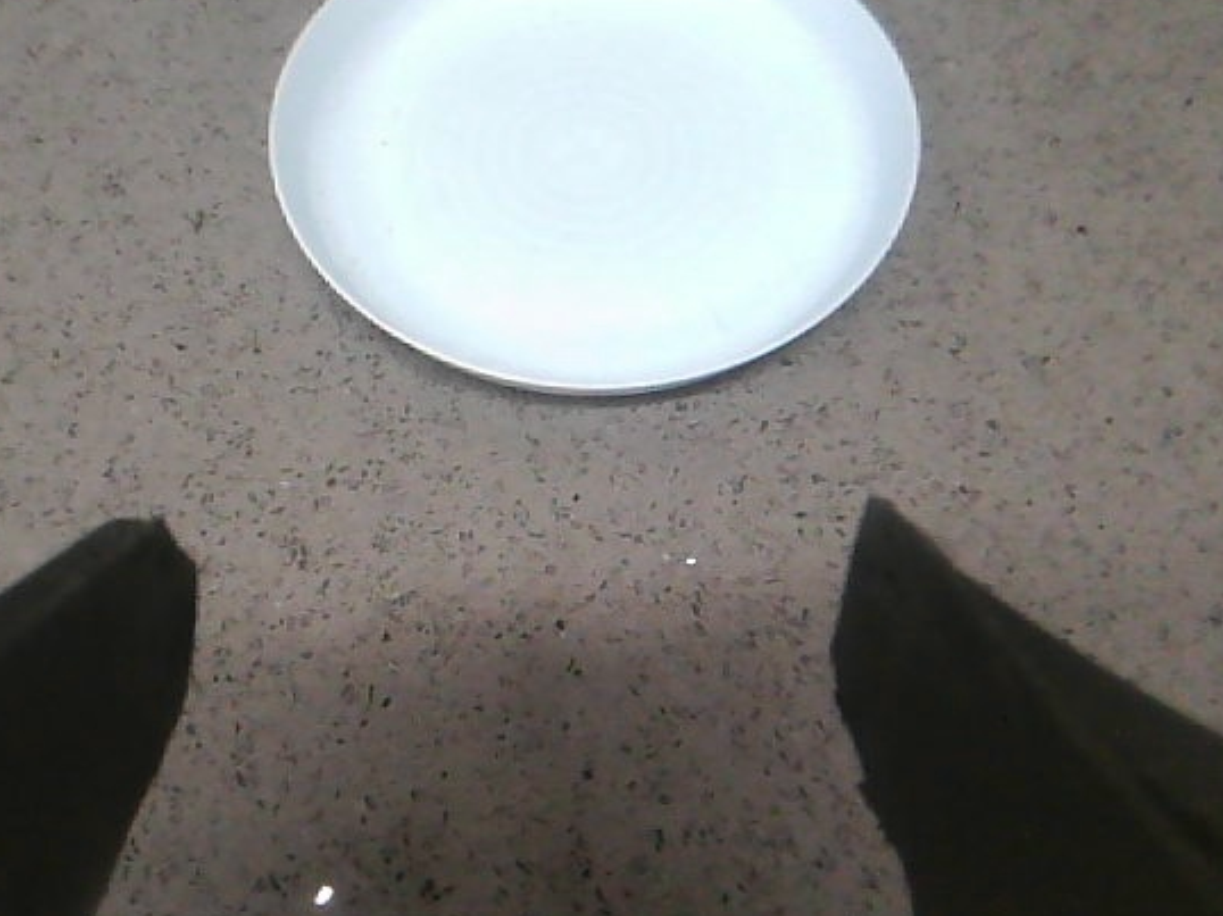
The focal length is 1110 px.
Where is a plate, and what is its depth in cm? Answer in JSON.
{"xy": [594, 142], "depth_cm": 34.1}
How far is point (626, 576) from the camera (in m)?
0.269
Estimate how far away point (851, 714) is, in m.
0.108
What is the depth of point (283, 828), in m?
0.243
